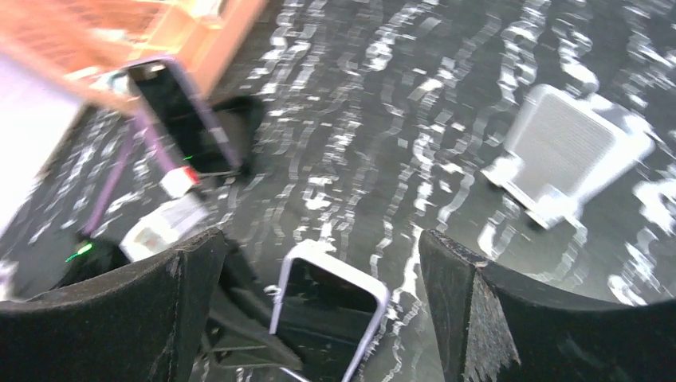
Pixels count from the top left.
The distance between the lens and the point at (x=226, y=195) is 45 centimeters.
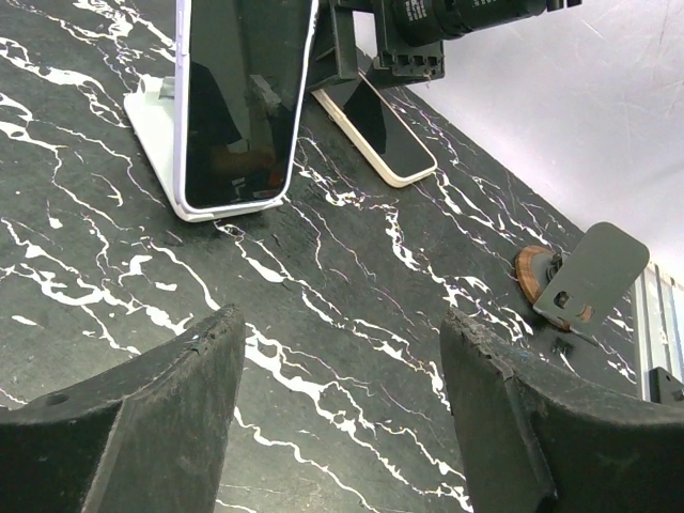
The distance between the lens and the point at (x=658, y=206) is 55 centimeters.
